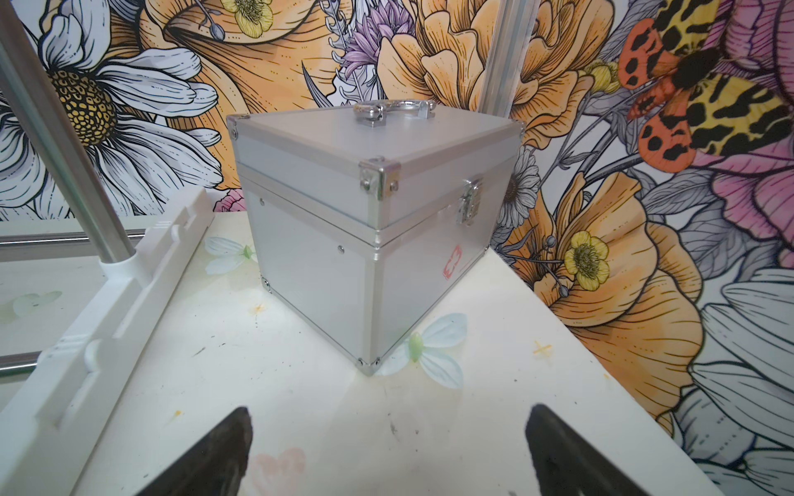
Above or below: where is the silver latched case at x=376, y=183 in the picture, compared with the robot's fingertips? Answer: above
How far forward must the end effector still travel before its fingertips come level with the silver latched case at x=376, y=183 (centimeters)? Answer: 9 cm
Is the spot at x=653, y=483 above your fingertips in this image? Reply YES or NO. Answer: NO
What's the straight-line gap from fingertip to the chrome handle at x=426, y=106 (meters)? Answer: 0.26 m
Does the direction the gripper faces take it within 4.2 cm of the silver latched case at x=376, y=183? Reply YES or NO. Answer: NO
